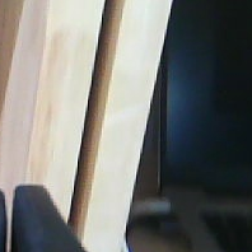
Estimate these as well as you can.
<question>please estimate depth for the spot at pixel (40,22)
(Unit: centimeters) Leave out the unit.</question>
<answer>20.8</answer>
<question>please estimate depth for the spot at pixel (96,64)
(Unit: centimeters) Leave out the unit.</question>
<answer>22.2</answer>
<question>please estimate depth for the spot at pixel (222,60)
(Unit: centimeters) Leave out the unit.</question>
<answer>51.0</answer>
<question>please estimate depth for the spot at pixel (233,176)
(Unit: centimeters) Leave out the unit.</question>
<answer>51.6</answer>
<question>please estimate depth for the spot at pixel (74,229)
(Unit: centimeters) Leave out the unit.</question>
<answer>24.4</answer>
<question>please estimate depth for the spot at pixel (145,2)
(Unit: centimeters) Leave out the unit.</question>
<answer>20.5</answer>
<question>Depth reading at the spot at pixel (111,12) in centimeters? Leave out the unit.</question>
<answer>21.1</answer>
